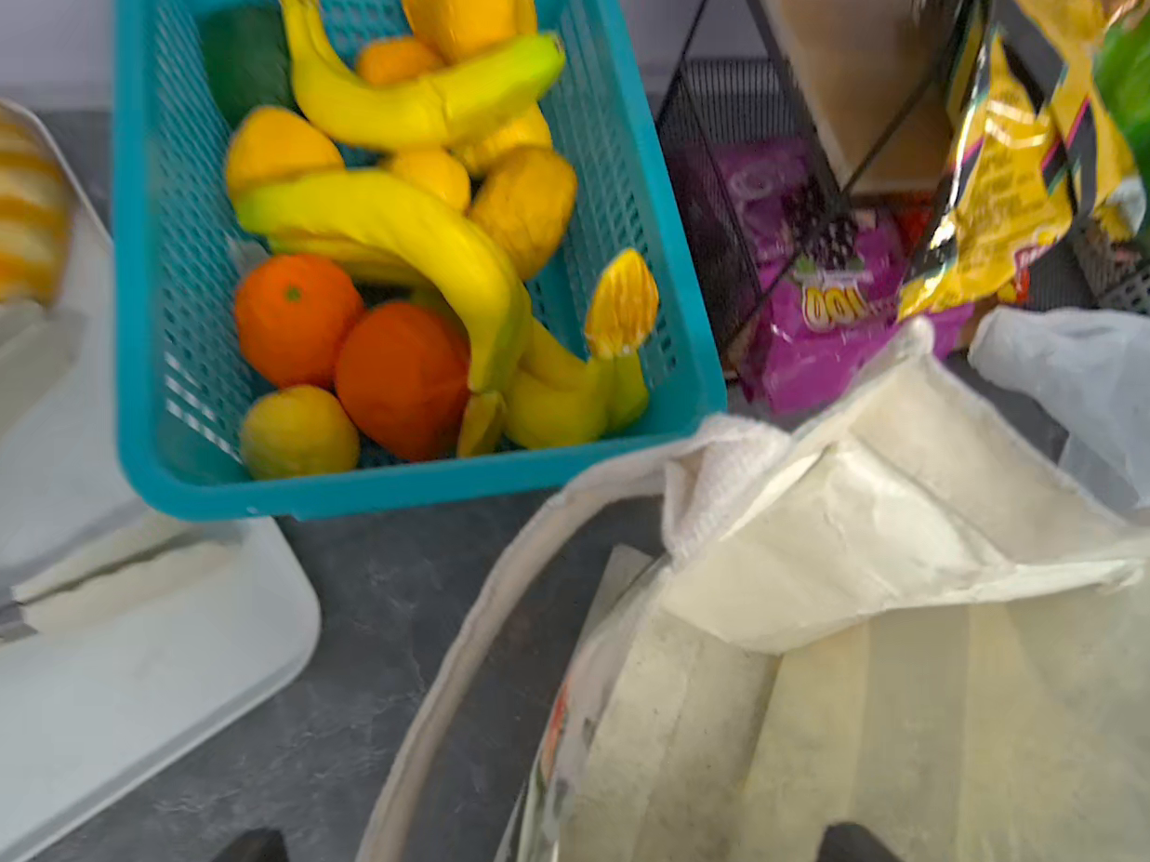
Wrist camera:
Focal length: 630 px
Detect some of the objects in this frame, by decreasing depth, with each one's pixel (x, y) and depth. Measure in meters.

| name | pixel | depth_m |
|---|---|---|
| yellow lemon | [383, 62] | 0.396 |
| yellow lemon | [435, 171] | 0.374 |
| purple snack bag | [826, 313] | 0.373 |
| green snack bag | [246, 59] | 0.365 |
| yellow lemon | [270, 144] | 0.349 |
| yellow banana | [554, 398] | 0.342 |
| orange fruit | [294, 315] | 0.327 |
| orange fruit | [402, 373] | 0.318 |
| yellow lemon | [304, 430] | 0.313 |
| yellow banana | [380, 211] | 0.300 |

